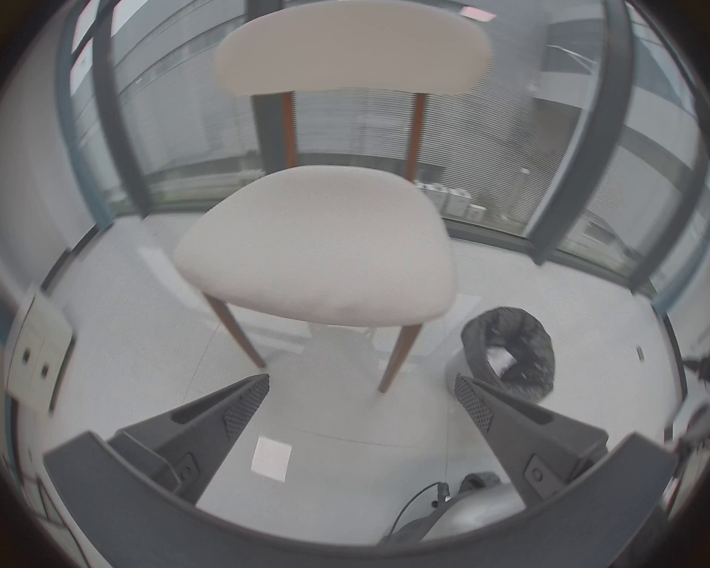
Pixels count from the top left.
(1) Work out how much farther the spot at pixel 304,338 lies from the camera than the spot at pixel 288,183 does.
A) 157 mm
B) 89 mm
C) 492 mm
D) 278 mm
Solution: D
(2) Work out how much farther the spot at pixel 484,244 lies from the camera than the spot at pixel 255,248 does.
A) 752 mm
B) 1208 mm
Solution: A
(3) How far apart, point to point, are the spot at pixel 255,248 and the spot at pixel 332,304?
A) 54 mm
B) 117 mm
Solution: B
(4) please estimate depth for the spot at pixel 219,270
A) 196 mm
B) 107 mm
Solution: A
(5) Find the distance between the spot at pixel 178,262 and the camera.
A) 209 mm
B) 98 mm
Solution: A
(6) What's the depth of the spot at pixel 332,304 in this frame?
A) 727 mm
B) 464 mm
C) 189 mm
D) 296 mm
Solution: C
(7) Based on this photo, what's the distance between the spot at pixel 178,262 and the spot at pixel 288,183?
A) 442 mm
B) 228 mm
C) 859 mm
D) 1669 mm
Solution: B
